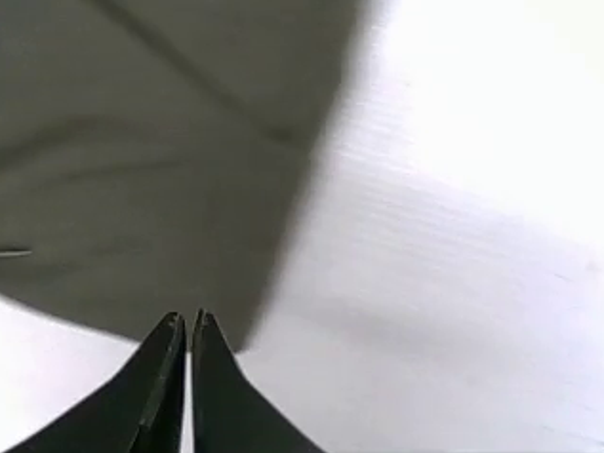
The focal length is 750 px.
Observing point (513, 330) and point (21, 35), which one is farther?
point (513, 330)

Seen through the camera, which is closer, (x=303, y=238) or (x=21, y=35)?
(x=21, y=35)

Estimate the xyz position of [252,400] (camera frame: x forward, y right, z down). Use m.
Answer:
(0.099, -0.007, 0.023)

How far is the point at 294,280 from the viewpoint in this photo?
30.6 centimetres

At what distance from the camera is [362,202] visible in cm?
29.4

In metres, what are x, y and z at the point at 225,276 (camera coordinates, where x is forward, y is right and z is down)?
(0.296, -0.031, 0.020)

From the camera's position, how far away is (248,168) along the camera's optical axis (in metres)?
0.28

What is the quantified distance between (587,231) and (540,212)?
1.9cm

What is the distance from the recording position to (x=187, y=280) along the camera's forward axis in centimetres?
29.5

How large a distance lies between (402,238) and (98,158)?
0.12 meters

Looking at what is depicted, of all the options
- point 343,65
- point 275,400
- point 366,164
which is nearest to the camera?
point 343,65

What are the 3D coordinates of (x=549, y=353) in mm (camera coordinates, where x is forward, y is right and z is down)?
(304, 97, 50)

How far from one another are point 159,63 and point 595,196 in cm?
16.6

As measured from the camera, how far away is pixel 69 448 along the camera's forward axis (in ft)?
0.26

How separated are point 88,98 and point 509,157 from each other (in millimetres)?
157

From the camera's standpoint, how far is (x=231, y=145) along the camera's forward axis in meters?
0.28

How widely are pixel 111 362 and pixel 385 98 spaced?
16.6 cm

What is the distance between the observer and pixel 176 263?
292 millimetres

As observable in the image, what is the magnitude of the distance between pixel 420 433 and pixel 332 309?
2.62 inches

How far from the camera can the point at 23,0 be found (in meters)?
0.27

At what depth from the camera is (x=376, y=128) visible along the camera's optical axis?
0.28 meters

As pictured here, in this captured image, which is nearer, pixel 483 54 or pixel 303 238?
pixel 483 54

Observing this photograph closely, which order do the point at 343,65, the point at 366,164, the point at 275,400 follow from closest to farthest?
the point at 343,65 < the point at 366,164 < the point at 275,400
